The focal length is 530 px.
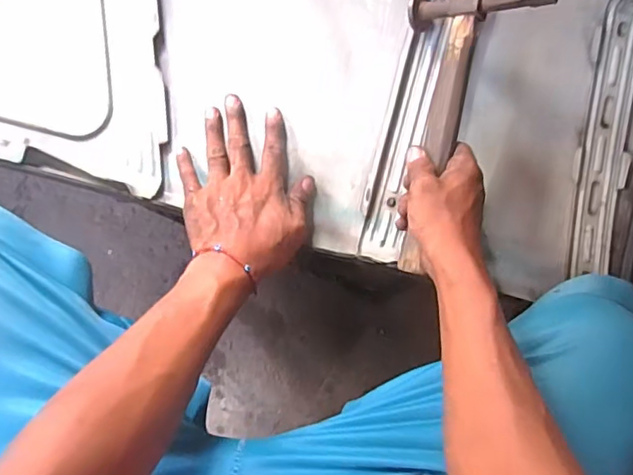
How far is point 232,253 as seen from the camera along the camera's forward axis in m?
0.49

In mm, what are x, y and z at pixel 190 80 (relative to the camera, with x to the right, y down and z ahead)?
(-133, -165, 561)

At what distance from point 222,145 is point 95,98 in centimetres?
14.3

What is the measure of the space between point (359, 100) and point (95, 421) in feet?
1.31

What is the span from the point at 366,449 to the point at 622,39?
20.09 inches

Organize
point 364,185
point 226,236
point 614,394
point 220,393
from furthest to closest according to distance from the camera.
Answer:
1. point 220,393
2. point 364,185
3. point 226,236
4. point 614,394

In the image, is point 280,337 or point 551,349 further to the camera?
point 280,337

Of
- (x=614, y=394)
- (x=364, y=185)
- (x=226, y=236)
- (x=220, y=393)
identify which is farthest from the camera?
(x=220, y=393)

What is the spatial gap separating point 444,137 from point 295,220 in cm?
16.3

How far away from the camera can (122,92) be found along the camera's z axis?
55.7 cm

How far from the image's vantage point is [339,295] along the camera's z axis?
73.1 centimetres

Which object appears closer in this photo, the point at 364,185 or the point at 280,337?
the point at 364,185

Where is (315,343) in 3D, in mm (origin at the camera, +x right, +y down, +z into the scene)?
(-2, 146, 735)

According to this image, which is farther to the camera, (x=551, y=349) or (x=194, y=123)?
(x=194, y=123)

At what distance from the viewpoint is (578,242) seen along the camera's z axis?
587 millimetres

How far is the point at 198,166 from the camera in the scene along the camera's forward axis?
0.56 meters

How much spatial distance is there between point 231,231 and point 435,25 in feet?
1.03

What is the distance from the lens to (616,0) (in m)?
0.57

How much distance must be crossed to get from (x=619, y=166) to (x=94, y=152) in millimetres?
565

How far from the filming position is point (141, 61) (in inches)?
21.99

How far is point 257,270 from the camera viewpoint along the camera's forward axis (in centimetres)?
49.5

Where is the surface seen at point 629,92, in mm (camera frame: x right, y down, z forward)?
(347, -160, 585)

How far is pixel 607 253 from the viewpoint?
1.925ft
